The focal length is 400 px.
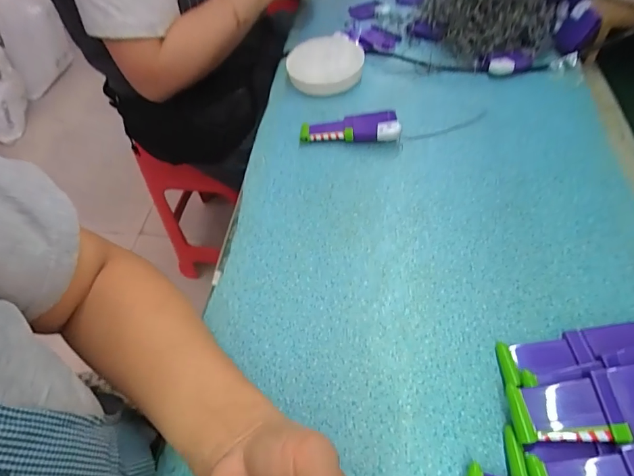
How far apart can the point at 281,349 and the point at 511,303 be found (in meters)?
0.207

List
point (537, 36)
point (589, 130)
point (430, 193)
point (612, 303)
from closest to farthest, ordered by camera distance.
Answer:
point (612, 303)
point (430, 193)
point (589, 130)
point (537, 36)

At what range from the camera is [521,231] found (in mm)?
399

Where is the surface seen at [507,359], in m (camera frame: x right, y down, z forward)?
(0.149, 0.095, 0.309)

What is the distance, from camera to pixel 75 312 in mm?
293

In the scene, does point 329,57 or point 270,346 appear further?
point 329,57

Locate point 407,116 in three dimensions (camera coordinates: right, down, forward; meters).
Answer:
(0.120, -0.161, 0.524)

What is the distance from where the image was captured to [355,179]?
1.500 feet

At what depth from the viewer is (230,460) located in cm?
22.2

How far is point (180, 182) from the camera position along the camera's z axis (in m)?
0.939

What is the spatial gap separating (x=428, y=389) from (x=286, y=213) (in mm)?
226

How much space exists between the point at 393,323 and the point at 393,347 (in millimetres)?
21

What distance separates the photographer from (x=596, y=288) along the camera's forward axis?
35.5 cm

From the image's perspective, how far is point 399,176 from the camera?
44.9 centimetres

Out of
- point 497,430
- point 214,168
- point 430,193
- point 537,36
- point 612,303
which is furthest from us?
point 214,168

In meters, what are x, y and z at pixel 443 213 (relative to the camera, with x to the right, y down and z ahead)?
(0.134, -0.025, 0.419)

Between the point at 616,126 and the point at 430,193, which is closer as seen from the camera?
the point at 430,193

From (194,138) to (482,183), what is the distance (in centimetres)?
58.8

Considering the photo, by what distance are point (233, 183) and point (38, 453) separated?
738mm

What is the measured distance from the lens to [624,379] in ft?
0.869

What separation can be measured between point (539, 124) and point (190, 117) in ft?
2.015

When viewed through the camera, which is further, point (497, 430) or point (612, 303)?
point (612, 303)

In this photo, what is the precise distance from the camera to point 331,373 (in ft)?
1.070
